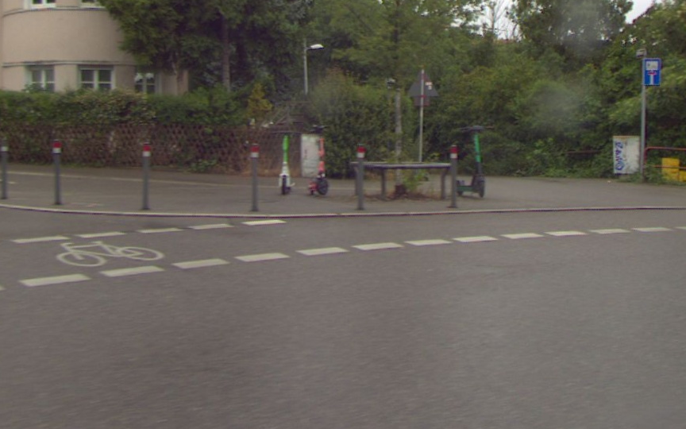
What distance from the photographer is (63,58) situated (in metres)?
22.8

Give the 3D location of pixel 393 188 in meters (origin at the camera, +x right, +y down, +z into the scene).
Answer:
(0.90, -0.45, 14.08)

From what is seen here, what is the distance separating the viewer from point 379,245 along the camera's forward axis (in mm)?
8377

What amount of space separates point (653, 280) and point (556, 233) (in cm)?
230

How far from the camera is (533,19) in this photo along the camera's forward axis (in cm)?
3399

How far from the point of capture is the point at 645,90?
21.6 m

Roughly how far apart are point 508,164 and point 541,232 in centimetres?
1734

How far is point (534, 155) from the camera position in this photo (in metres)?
25.1

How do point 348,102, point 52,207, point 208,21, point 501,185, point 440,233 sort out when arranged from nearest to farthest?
point 440,233
point 52,207
point 501,185
point 348,102
point 208,21

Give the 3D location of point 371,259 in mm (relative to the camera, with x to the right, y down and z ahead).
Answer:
(276, 410, 7748)

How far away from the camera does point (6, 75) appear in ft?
77.6

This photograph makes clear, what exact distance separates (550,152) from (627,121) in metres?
2.58

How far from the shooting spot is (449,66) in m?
31.4

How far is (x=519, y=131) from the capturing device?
26.5 metres

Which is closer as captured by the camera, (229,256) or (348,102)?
(229,256)

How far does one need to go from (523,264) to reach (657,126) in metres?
15.6

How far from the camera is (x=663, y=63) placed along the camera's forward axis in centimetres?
2108

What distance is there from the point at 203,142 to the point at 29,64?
762cm

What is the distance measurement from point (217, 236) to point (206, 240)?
326 mm

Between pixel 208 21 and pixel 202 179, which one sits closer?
pixel 202 179

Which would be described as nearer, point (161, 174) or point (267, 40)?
point (161, 174)

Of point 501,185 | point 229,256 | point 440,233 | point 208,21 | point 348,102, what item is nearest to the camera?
point 229,256

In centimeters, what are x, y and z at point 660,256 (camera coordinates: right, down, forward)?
(326, 40, 825)
